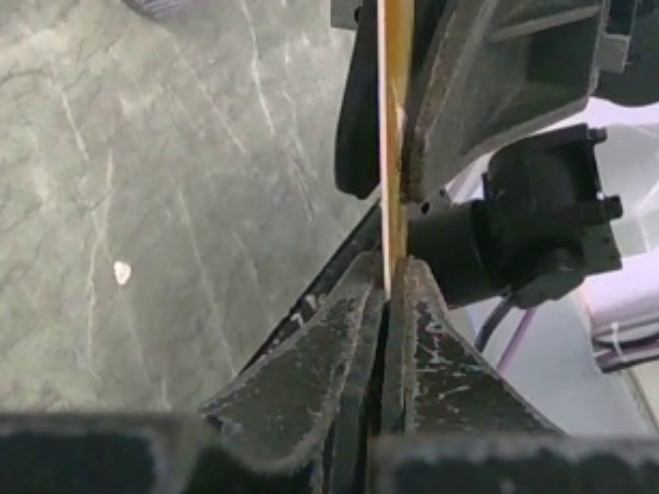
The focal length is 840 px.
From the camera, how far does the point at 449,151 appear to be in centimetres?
15.1

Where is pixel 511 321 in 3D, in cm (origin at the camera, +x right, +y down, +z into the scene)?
(15.0, 6.0, 68.3)

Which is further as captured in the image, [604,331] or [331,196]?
[604,331]

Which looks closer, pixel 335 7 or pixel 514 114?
pixel 514 114

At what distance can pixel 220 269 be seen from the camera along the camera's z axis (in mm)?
416

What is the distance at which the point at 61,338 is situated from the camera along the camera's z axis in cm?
33.4

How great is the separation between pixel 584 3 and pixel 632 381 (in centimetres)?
80.0

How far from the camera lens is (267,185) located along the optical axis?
468 mm

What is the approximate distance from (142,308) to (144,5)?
0.153 meters

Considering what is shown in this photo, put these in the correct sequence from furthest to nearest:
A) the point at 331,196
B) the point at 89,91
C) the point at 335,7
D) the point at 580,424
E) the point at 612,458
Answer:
the point at 580,424 > the point at 331,196 > the point at 89,91 > the point at 335,7 > the point at 612,458

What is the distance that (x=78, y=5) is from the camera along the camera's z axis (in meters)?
0.391

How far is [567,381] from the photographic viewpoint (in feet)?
2.431

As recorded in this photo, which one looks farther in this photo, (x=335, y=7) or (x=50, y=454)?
(x=335, y=7)

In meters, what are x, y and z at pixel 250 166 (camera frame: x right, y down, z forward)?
(-0.042, -0.044, 0.460)

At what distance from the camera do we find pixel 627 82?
30.2 cm

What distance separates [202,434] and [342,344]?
0.069 meters

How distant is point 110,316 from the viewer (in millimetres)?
356

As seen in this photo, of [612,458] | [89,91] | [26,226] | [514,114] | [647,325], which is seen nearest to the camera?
[612,458]

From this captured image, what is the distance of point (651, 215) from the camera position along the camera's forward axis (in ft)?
1.415

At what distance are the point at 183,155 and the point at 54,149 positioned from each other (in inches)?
2.96

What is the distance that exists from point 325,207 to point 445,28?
36.3 centimetres

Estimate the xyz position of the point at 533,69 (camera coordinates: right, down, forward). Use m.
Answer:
(0.048, -0.042, 0.193)

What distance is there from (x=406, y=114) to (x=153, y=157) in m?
0.277
